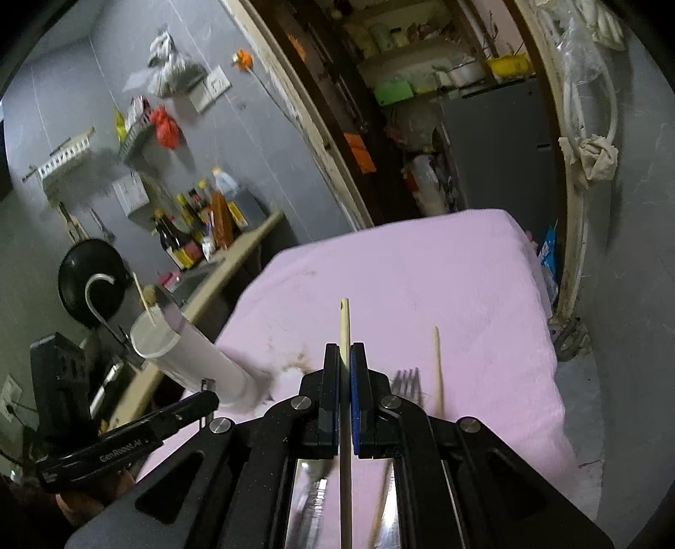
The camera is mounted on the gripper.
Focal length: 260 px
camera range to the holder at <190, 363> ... 8.9 inches
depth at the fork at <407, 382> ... 8.7 inches
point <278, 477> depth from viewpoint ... 1.9 inches
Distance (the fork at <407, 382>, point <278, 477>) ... 7.6 inches
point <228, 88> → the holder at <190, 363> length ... 30.7 inches
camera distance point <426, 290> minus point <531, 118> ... -13.2 inches
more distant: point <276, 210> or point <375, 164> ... point <375, 164>
